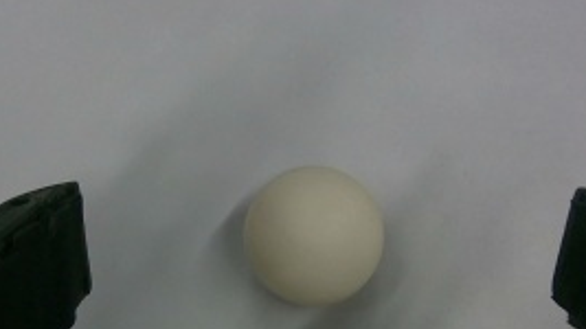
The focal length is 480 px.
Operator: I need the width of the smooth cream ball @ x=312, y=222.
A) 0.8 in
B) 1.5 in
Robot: B
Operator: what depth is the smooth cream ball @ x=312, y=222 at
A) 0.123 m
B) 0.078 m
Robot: A
